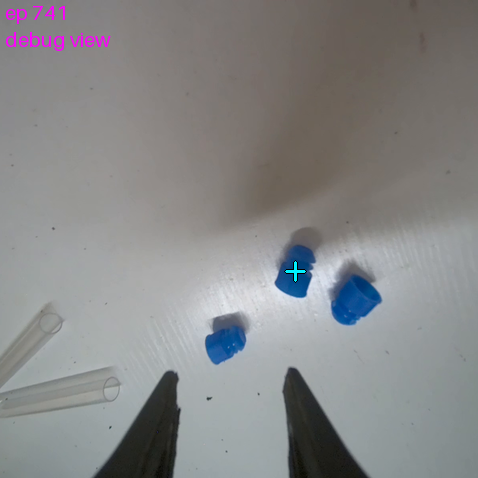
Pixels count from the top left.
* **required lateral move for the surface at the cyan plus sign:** Right.
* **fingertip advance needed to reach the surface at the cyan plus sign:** 5 centimeters.
